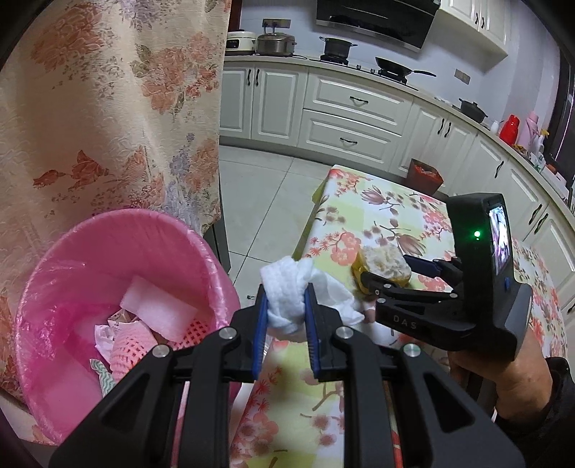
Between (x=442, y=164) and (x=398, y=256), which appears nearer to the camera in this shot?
(x=398, y=256)

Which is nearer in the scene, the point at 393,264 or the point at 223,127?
the point at 393,264

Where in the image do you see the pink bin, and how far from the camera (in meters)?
(108, 245), 0.195 meters

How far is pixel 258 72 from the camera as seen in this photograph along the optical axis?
1.241 meters

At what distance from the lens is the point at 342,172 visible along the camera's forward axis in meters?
0.421

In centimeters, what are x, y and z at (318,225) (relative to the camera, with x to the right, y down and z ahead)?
(4.6, -1.6, 30.8)

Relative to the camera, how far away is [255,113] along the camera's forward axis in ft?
4.873

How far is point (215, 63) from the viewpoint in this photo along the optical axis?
0.324 meters

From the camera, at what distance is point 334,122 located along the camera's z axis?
4.603 ft

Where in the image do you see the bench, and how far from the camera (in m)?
(359,216), 0.333 m

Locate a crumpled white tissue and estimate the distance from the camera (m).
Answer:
[288,292], 0.111 m

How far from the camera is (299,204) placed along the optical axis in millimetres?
1315

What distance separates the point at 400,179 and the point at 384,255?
1.616m

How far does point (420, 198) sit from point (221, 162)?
1475 millimetres

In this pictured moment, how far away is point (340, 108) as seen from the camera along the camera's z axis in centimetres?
131.5

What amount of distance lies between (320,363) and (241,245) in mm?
1015

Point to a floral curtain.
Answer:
(108, 108)

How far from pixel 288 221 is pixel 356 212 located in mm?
872

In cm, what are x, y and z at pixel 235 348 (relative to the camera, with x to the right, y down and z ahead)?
(-1.9, 4.2, 7.5)

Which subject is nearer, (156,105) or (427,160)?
(156,105)

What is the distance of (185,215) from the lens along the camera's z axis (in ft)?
1.328
